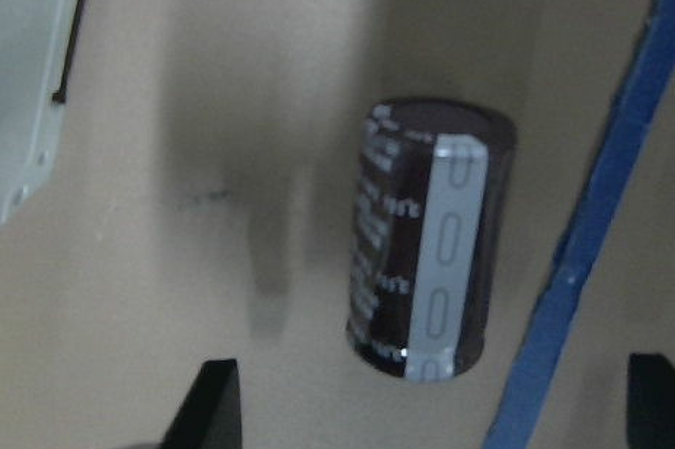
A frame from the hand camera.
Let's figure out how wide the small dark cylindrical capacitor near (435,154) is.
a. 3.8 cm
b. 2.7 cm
b. 2.7 cm
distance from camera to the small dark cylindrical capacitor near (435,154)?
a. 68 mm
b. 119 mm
b. 119 mm
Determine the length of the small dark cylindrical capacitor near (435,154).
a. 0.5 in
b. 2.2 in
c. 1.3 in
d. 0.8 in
b. 2.2 in
